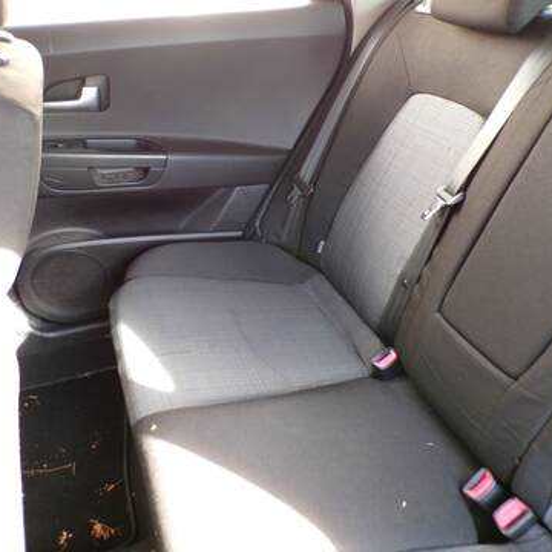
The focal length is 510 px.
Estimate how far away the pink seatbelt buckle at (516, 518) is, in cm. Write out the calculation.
Endpoints: (499, 531), (528, 505)
True size: about 5.5 cm
Size in the image = sqrt((528 - 499)^2 + (531 - 505)^2) = 39 px
Depth = focal length * true size / size in the image = 510 * 5.5 / 39 = 71.9 cm
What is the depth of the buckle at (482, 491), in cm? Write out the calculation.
Endpoints: (470, 476), (498, 505)
True size: about 6.1 cm
Size in the image = sqrt((498 - 470)^2 + (505 - 476)^2) = 40 px
Depth = focal length * true size / size in the image = 510 * 6.1 / 40 = 77.8 cm
